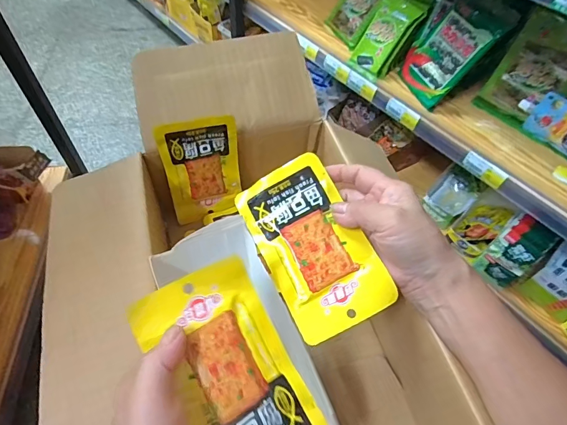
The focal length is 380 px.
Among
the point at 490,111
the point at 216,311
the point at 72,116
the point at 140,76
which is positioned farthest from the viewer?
the point at 72,116

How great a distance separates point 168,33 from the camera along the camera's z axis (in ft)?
5.071

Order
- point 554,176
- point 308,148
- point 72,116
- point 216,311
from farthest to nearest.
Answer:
point 72,116, point 554,176, point 308,148, point 216,311

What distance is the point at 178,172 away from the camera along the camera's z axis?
451 mm

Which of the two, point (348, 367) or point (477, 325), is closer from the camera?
point (477, 325)

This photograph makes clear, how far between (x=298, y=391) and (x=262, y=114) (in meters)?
0.300

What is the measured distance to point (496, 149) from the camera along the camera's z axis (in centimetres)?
75.1

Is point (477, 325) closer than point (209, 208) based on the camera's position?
Yes

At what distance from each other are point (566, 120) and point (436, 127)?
208 millimetres

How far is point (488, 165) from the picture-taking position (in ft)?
2.380

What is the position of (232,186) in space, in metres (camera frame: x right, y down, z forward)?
(-0.066, -0.034, 0.496)

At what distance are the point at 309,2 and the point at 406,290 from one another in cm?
93.3

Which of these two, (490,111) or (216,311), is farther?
(490,111)

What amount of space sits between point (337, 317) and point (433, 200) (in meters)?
0.710

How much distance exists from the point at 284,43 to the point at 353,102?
25.50 inches

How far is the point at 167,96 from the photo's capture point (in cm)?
42.2

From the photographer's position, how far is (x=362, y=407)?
0.396 meters

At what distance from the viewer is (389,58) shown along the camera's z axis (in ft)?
2.760

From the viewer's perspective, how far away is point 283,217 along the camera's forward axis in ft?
1.145

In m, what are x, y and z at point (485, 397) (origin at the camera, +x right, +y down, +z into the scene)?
(0.152, 0.140, 0.300)

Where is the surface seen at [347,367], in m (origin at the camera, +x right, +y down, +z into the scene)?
(0.067, 0.164, 0.412)

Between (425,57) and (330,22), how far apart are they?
27.7 centimetres

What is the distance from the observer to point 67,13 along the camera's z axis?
160.3cm
